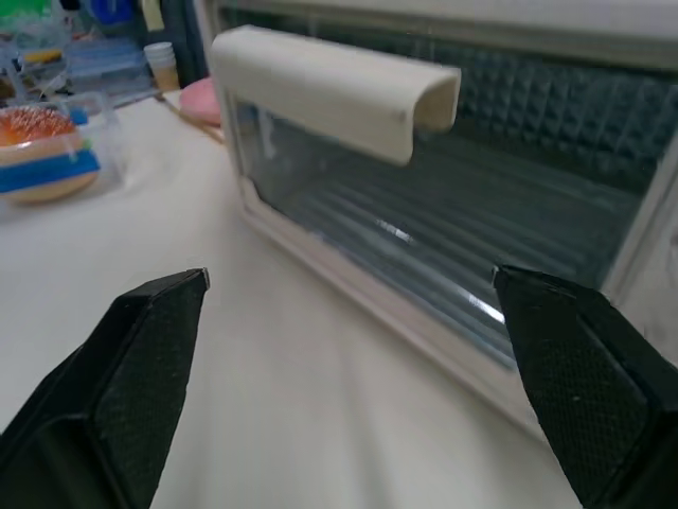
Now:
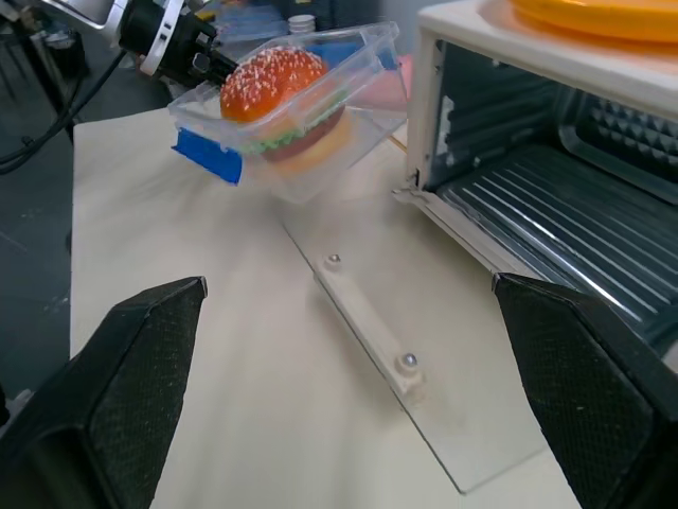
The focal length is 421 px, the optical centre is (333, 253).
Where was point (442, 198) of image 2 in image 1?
[283, 214]
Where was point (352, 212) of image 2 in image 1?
[181, 247]
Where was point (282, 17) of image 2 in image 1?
[138, 47]
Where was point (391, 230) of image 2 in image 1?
[229, 263]
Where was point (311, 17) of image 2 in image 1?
[168, 44]
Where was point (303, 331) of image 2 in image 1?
hidden
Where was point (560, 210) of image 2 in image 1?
[423, 209]
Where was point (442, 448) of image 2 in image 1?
out of view
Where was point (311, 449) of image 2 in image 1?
out of view
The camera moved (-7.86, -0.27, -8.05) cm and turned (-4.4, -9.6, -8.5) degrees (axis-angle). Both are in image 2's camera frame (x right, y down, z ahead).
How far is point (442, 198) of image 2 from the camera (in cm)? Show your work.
In image 1: (283, 214)
Lens distortion: small
Corrected for the turn = (283, 214) rotated by (4.4, 9.6, 8.5) degrees = (362, 180)
Disparity in x = 362 - 442 = -80 px
Pixels from centre = 362 - 333 = 29 px
Depth = (focal length * move right - pixels from centre * move ahead) / disparity = (421 * (-7.86) - 29 * (-8.05)) / (-80) = (-3309.06 - (-233.45)) / (-80) = -3075.61 / (-80) = 38.4 cm
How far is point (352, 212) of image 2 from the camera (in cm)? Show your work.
In image 1: (181, 247)
Lens distortion: small
Corrected for the turn = (181, 247) rotated by (4.4, 9.6, 8.5) degrees = (261, 199)
Disparity in x = 261 - 352 = -91 px
Pixels from centre = 261 - 333 = -72 px
Depth = (focal length * move right - pixels from centre * move ahead) / disparity = (421 * (-7.86) - (-72) * (-8.05)) / (-91) = (-3309.06 - 579.6) / (-91) = -3888.66 / (-91) = 42.7 cm
